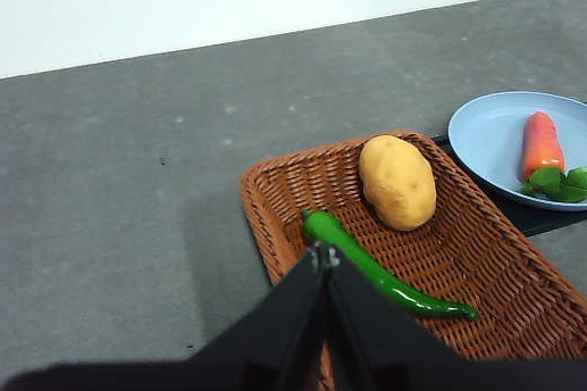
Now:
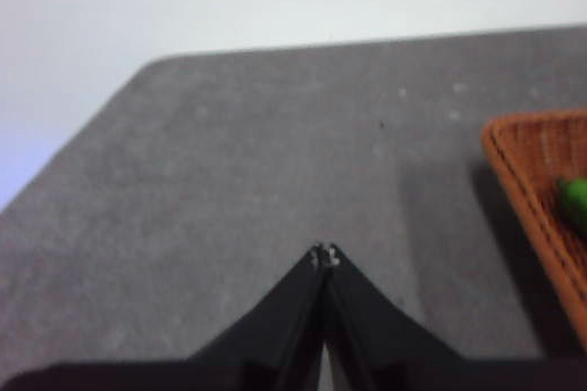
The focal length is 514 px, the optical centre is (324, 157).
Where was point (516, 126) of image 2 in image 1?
[268, 172]
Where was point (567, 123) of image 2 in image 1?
[306, 162]
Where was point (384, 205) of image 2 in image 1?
[170, 252]
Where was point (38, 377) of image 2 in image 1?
on the gripper
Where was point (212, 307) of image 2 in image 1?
out of view
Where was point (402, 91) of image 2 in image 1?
[178, 119]
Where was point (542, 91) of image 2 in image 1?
[297, 107]
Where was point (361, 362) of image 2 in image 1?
on the gripper
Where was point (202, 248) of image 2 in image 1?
out of view
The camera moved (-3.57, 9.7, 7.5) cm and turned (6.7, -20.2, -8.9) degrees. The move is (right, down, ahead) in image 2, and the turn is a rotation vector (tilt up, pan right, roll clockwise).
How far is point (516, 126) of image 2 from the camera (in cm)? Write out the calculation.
In image 1: (268, 172)
Lens distortion: small
Corrected for the turn = (268, 172) rotated by (-6.7, 20.2, 8.9) degrees = (445, 239)
Shift in y = 239 - 126 = 113 px
Pixels from centre = 239 - 157 = 82 px
Depth = (focal length × move down - pixels from centre × move ahead) / shift = (514 × 9.7 - 82 × 7.5) / 113 = (4985.8 - 615) / 113 = 4370.8 / 113 = 38.7 cm
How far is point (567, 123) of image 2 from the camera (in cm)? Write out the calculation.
In image 1: (306, 162)
Lens distortion: small
Corrected for the turn = (306, 162) rotated by (-6.7, 20.2, 8.9) degrees = (487, 236)
Shift in y = 236 - 123 = 113 px
Pixels from centre = 236 - 157 = 79 px
Depth = (focal length × move down - pixels from centre × move ahead) / shift = (514 × 9.7 - 79 × 7.5) / 113 = (4985.8 - 592.5) / 113 = 4393.3 / 113 = 38.9 cm
